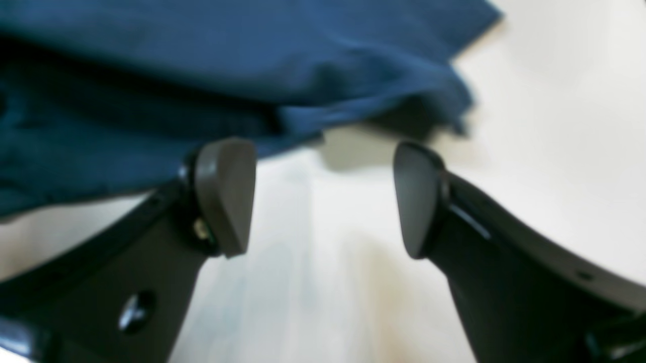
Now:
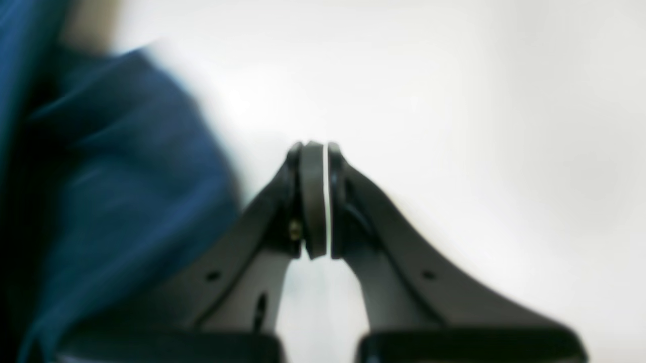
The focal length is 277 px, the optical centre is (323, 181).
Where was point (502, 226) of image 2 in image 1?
[495, 70]
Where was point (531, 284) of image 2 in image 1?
[524, 107]
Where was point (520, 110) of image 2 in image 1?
out of view
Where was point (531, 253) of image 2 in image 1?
[521, 86]
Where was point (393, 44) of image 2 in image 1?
out of view
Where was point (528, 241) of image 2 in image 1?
[517, 78]
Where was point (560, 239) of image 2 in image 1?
[542, 74]
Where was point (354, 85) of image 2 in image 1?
out of view
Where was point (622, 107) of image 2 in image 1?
out of view
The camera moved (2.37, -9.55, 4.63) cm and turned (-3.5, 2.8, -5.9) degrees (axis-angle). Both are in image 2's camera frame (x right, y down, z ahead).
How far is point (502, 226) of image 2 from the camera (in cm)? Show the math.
Match in image 1: (495, 70)
Lens distortion: small
Corrected for the turn = (495, 70) rotated by (3.5, -2.8, 5.9) degrees = (492, 71)
Shift in y = 71 − 226 = -155 px
Pixels from centre = 71 − 181 = -110 px
Depth = (focal length × move down − pixels from centre × move ahead) ÷ shift = (277 × (-9.55) − (-110) × 4.63) ÷ (-155) = (-2645.35 − (-509.3)) ÷ (-155) = -2136.05 ÷ (-155) = 13.8 cm
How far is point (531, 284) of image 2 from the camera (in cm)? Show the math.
Match in image 1: (524, 107)
Lens distortion: small
Corrected for the turn = (524, 107) rotated by (3.5, -2.8, 5.9) degrees = (514, 112)
Shift in y = 112 − 284 = -172 px
Pixels from centre = 112 − 181 = -69 px
Depth = (focal length × move down − pixels from centre × move ahead) ÷ shift = (277 × (-9.55) − (-69) × 4.63) ÷ (-172) = (-2645.35 − (-319.47)) ÷ (-172) = -2325.88 ÷ (-172) = 13.5 cm
